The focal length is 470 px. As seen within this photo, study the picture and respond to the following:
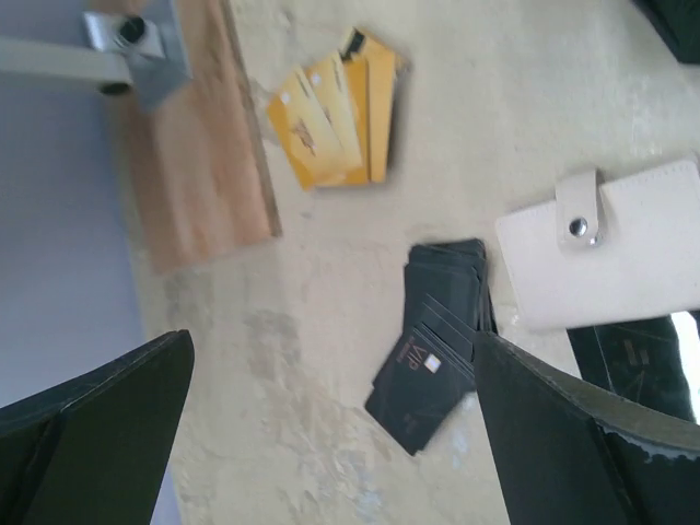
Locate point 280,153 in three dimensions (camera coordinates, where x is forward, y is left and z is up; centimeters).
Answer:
(41.6, 6.1, 9.6)

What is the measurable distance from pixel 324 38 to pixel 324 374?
280 millimetres

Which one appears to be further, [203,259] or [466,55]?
[203,259]

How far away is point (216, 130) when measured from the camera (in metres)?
0.446

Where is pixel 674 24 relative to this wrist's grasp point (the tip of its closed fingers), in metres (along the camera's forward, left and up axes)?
(0.040, -0.138, 0.122)

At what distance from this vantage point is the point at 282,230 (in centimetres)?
42.6

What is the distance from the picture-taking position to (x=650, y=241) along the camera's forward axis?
0.771 ft

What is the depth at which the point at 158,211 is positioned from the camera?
53.0 cm

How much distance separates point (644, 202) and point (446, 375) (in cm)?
15.9

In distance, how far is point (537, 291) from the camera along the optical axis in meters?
0.274

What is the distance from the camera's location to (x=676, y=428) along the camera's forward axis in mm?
76

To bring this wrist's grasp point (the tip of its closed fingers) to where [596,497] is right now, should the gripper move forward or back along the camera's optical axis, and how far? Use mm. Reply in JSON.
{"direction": "back", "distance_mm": 75}

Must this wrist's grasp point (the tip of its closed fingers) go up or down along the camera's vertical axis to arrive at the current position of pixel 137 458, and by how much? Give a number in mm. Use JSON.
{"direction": "down", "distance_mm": 21}

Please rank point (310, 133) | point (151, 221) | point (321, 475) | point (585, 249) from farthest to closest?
point (151, 221) > point (321, 475) > point (310, 133) > point (585, 249)

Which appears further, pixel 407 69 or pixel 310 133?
pixel 310 133

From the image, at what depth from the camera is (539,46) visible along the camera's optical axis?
0.891 ft

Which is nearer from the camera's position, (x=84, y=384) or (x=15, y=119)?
(x=84, y=384)

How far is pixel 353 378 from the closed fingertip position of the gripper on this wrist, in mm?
260

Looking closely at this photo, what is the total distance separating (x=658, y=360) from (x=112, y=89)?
48.8cm

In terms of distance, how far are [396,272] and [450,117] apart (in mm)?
117

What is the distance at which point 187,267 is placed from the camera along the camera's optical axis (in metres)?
0.529

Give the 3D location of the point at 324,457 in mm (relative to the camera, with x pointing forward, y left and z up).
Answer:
(435, 24, -182)

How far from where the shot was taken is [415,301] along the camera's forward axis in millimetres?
330

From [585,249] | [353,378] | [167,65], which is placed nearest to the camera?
[585,249]

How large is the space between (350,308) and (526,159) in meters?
0.181

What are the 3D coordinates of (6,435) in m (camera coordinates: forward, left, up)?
(0.072, 0.053, -0.027)

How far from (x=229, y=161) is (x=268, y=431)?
0.896 feet
